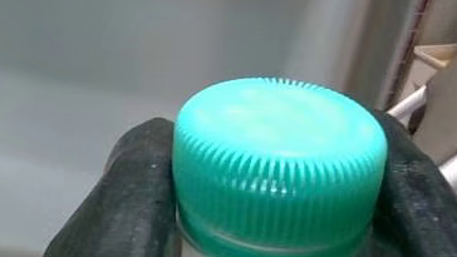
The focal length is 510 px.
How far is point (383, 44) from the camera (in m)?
0.234
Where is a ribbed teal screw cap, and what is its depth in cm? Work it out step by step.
Location: (280, 157)
Edge pixels: (173, 160), (376, 194)
Apparent span = sqrt((376 - 173)^2 + (194 - 160)^2) = 206 px
Real span ≈ 2.8 cm
Distance = focal length * real span / apparent span = 510 * 2.8 / 206 = 6.9 cm
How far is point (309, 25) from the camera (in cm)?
24.3
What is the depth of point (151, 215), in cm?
6.4
